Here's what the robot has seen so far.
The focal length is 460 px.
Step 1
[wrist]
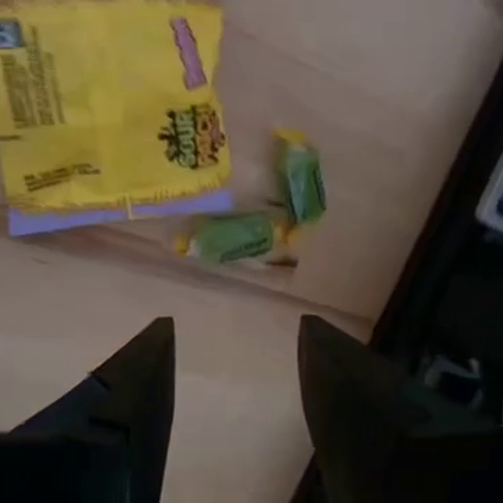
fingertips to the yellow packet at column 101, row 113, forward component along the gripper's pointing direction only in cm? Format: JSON {"estimate_cm": 5.7}
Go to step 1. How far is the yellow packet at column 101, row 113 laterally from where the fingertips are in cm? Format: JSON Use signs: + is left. {"left_cm": 3.8}
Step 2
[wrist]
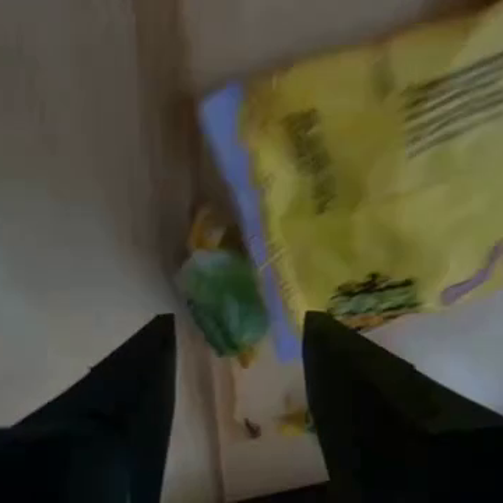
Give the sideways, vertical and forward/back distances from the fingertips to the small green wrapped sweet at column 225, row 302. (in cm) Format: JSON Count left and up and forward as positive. {"left_cm": 0.1, "up_cm": 0.6, "forward_cm": 0.2}
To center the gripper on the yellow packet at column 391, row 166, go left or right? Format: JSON {"estimate": "right"}
